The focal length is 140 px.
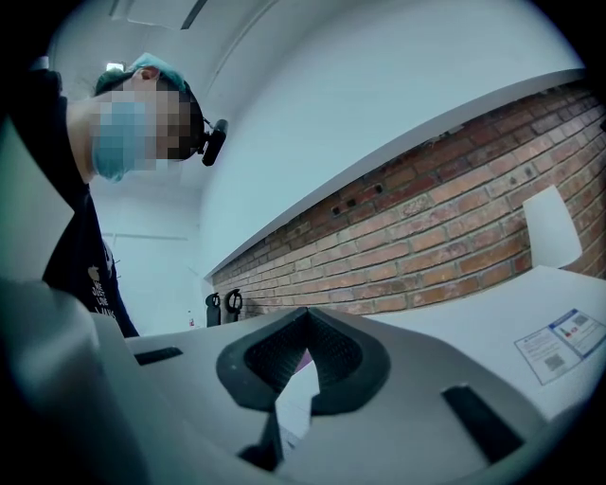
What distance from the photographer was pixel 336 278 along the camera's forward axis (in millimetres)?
589

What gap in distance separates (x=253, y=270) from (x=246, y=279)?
0.159 meters

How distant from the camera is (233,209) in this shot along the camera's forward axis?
1.035 m

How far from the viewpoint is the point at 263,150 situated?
77.9 cm

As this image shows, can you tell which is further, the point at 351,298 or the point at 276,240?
the point at 276,240

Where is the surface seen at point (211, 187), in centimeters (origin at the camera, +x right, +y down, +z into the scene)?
(-126.3, -67.9, 166.0)

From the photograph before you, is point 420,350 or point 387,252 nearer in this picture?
point 420,350

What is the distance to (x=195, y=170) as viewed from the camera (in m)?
1.853

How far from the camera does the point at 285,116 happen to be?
0.660 meters

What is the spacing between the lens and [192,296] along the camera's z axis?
1.675 m

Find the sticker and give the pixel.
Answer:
[559, 342]

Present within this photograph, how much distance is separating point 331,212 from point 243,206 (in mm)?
612

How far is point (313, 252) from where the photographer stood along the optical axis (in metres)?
0.677

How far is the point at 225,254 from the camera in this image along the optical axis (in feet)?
3.653

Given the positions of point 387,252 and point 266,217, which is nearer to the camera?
point 387,252

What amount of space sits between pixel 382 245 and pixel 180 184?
10.183ft

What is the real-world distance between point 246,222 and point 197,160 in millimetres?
1866

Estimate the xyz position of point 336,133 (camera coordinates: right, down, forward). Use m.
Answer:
(0.112, -0.380, 0.447)
